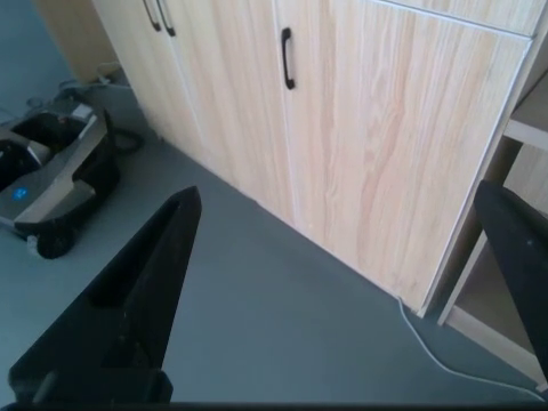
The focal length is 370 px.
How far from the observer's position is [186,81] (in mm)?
982

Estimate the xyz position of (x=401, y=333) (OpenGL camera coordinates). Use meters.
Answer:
(0.334, -0.334, -0.938)

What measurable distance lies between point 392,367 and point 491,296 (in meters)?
0.304

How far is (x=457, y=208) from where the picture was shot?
0.642 meters

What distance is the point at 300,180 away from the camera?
90.8 centimetres

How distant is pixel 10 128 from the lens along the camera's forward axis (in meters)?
1.168

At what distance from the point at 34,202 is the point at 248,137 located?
57.4cm

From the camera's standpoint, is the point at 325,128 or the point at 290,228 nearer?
the point at 325,128

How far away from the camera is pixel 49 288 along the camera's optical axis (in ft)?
3.627

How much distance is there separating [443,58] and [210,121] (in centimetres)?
66.5

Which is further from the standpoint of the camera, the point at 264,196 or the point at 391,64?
the point at 264,196

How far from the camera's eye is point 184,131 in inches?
46.10

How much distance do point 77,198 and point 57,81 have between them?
32.95 inches

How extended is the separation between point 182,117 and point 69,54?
69.2 centimetres

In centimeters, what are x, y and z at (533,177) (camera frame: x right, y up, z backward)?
(38.7, 4.2, -52.1)

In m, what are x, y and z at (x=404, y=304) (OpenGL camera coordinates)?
(0.363, -0.271, -0.994)

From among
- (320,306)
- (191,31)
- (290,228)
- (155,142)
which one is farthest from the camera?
(155,142)

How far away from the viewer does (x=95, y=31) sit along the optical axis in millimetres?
1463

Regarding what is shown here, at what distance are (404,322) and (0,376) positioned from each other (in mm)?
1027

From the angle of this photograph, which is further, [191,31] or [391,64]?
[191,31]

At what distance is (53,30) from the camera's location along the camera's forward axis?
1.415 m

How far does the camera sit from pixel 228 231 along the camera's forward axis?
1168 millimetres

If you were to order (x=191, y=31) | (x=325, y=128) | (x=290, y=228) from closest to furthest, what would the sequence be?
1. (x=325, y=128)
2. (x=191, y=31)
3. (x=290, y=228)
